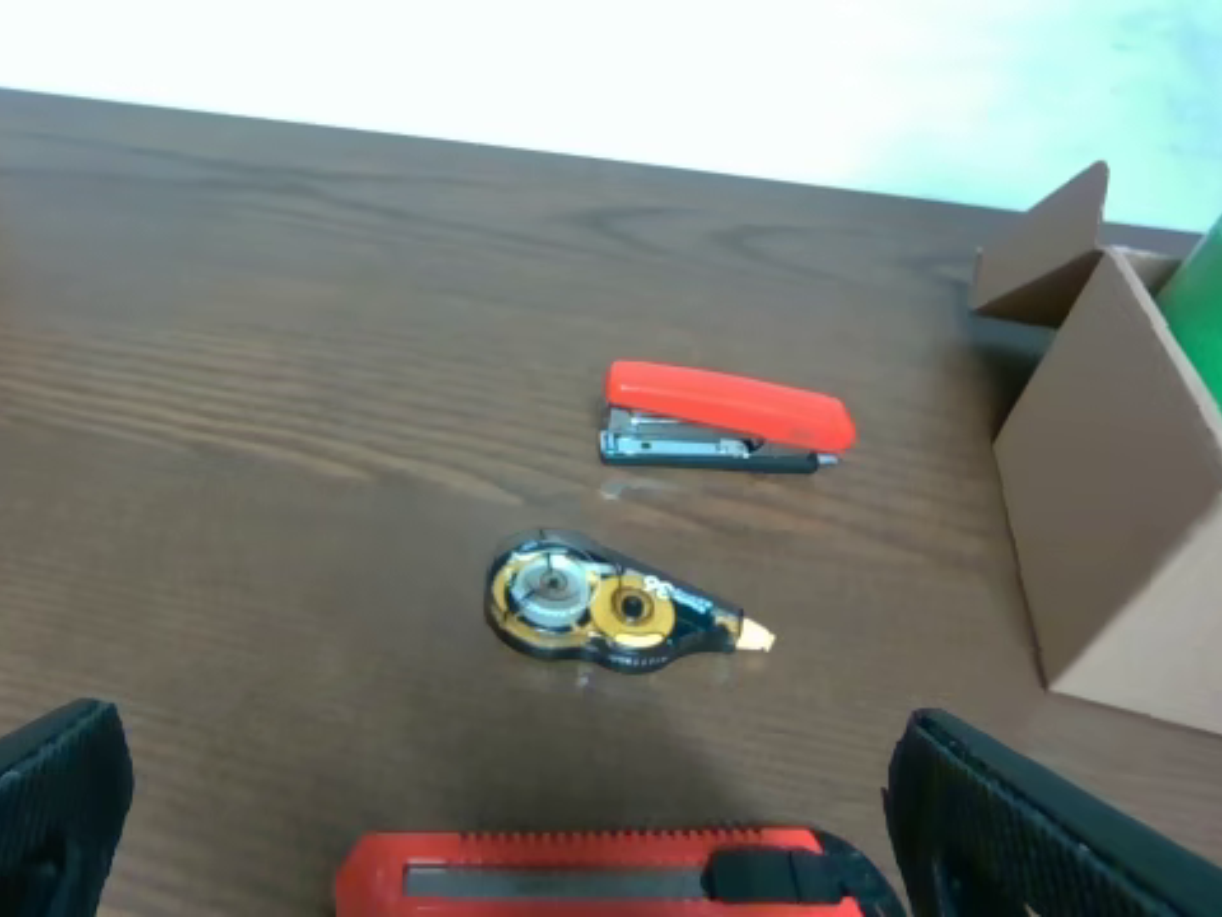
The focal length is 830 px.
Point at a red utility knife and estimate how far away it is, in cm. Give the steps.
Pixel: (604, 874)
Edges: (339, 871), (879, 871)
Span in pixels = 879 − 339 = 540 px
Actual span ≈ 14.4 cm
Distance = focal length × actual span / span in pixels = 830 × 14.4 / 540 = 22.1 cm
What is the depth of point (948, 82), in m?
0.518
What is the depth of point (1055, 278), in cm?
35.4
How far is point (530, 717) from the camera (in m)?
0.259
